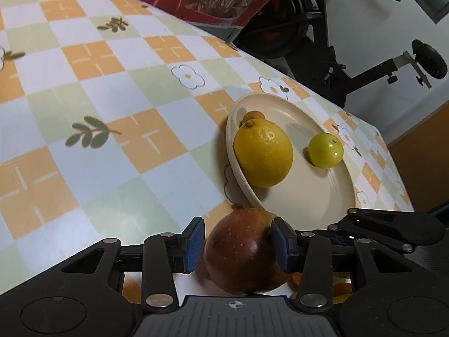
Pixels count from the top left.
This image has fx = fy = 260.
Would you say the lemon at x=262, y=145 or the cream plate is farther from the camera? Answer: cream plate
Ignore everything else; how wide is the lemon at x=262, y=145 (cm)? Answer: 5
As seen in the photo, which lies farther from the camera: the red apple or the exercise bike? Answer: exercise bike
